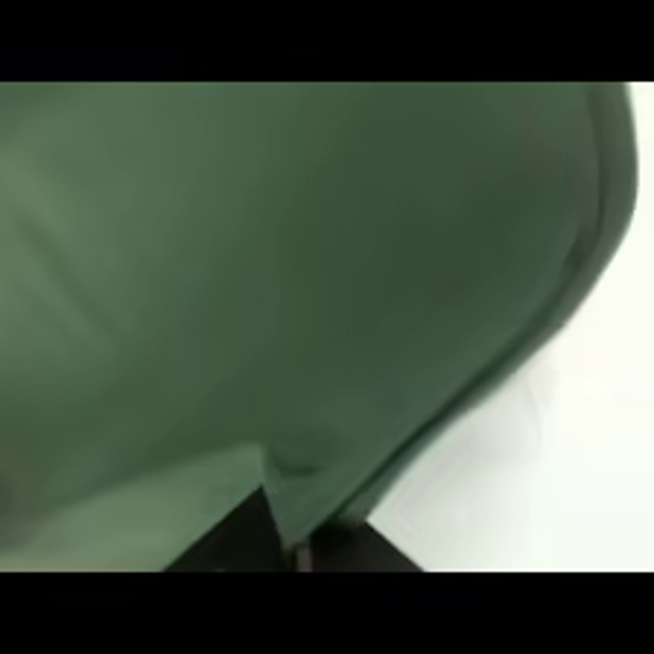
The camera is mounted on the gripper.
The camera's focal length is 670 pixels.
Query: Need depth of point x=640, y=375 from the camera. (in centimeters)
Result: Measured from the camera, point x=640, y=375 is 22.5 centimeters away.
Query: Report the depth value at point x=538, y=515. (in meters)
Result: From where the picture was taken, point x=538, y=515 is about 0.262 meters away.
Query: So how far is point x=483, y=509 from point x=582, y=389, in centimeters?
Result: The actual distance between point x=483, y=509 and point x=582, y=389 is close to 6.8 centimeters.
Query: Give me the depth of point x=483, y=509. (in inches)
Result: The estimated depth of point x=483, y=509 from the camera is 10.8 inches.
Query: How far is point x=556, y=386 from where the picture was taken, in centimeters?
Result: Point x=556, y=386 appears at a camera distance of 24.4 centimeters.
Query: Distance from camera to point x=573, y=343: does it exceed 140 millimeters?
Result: yes
